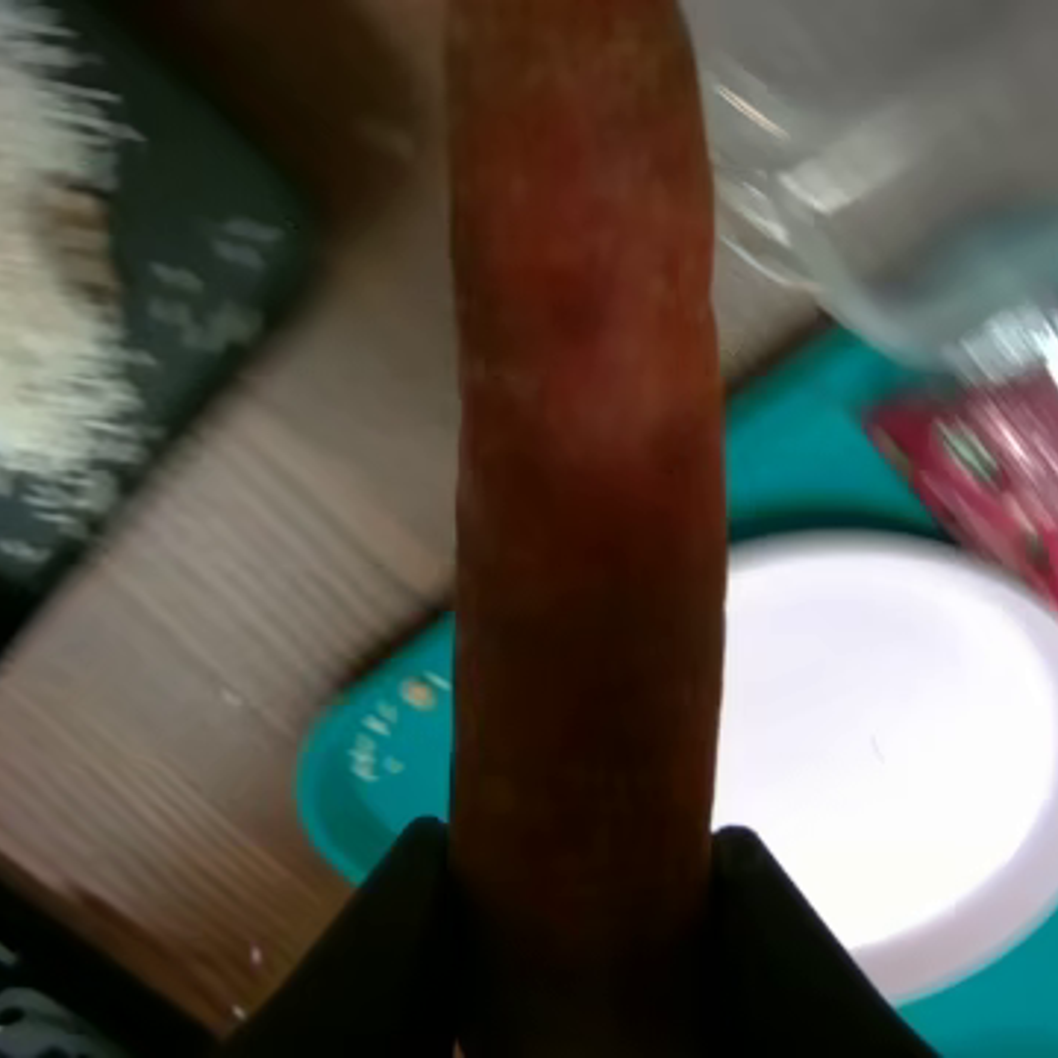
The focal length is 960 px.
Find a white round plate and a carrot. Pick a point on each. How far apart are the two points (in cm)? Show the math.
White round plate: pixel (915, 765), depth ≈ 30.8 cm
Carrot: pixel (589, 589), depth ≈ 7.8 cm
Offset in the image plane ≈ 12.8 cm
Depth offset = 30.8 - 7.8 = 23.0 cm
Total distance = √(offset in the image plane² + depth offset²) = √(12.8² + 23.0²) = 26.3 cm
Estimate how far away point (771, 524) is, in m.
0.27
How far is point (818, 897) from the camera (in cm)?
33.2
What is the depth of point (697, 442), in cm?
8.1
